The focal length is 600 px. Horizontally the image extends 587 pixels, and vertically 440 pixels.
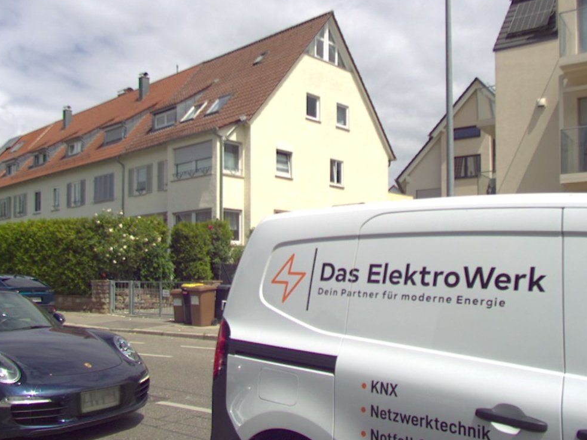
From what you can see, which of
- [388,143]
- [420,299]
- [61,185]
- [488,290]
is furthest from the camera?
[61,185]

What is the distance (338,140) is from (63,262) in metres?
15.3

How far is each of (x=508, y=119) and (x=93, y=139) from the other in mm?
29181

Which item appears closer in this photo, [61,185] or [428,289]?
[428,289]

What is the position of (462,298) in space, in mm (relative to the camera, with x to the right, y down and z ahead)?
(664, 300, 2358)

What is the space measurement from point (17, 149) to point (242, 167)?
1377 inches

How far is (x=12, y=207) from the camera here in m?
43.8

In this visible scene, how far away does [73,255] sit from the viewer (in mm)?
20576

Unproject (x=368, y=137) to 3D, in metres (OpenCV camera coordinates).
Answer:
(4.07, -4.32, 32.69)

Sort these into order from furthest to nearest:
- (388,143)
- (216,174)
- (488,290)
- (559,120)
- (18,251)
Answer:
(388,143) → (216,174) → (18,251) → (559,120) → (488,290)

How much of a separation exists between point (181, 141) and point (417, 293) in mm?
25402

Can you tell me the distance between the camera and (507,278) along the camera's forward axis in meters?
2.28

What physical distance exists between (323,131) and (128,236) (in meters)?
12.9

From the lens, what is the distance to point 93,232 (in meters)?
20.5

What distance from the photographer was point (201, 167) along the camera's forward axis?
26.4 m

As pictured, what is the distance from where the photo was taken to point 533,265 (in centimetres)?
224

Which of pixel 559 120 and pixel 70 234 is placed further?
pixel 70 234

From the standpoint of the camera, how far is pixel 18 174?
146ft

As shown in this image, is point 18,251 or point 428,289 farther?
point 18,251

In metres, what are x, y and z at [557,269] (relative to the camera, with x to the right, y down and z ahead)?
(0.96, 0.17, 2.18)

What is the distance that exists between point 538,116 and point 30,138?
4812cm

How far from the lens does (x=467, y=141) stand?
37.4 m

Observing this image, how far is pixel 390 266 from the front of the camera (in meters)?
2.53
